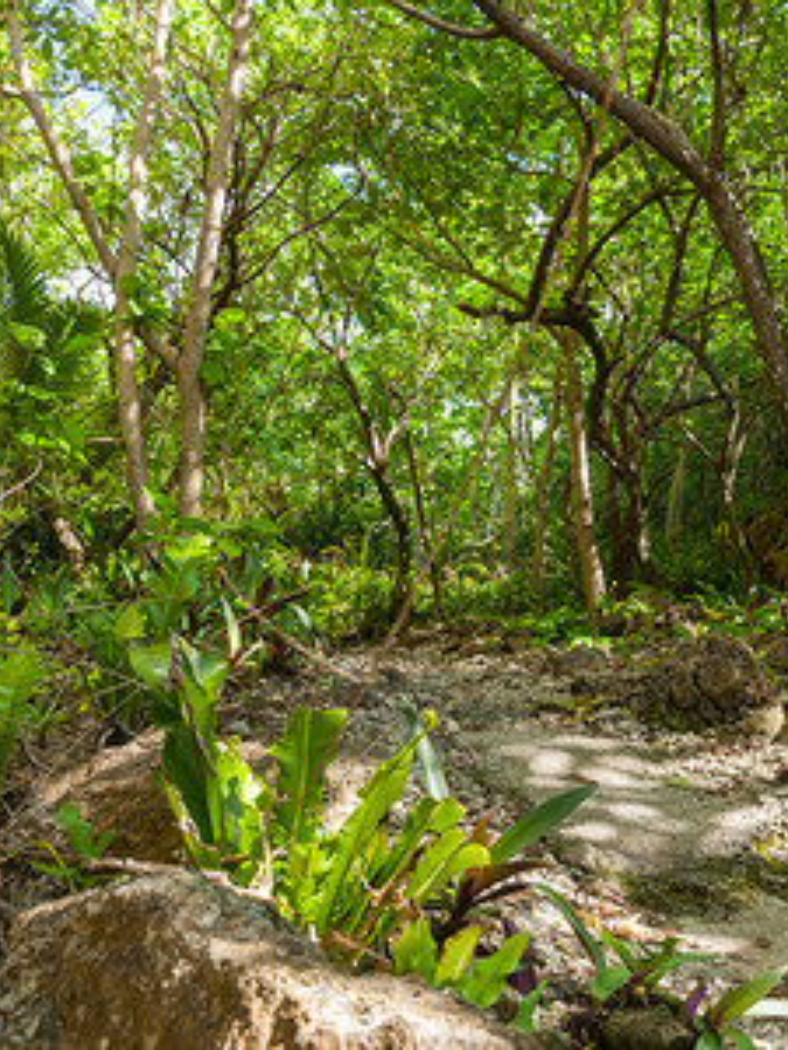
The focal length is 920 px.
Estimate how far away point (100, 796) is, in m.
2.038
